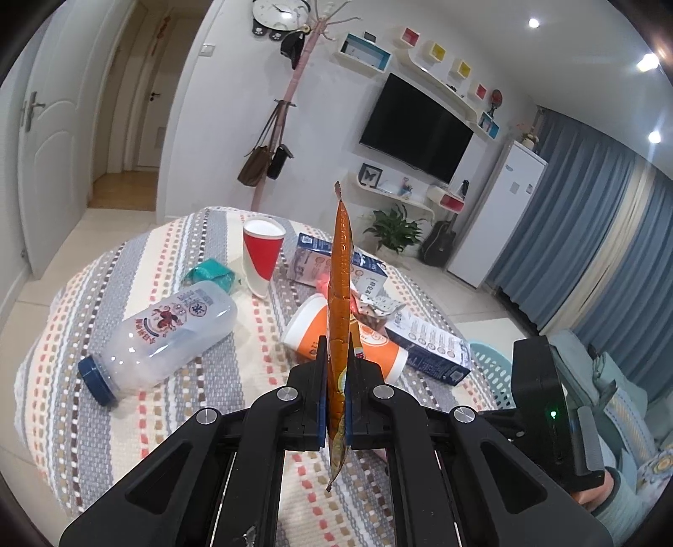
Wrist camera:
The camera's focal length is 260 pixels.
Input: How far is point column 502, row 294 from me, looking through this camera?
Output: 2.768 m
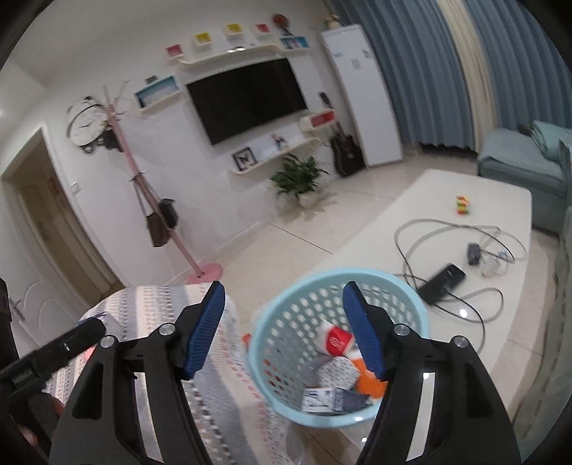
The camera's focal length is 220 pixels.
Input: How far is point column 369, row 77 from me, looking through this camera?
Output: 1.820 m
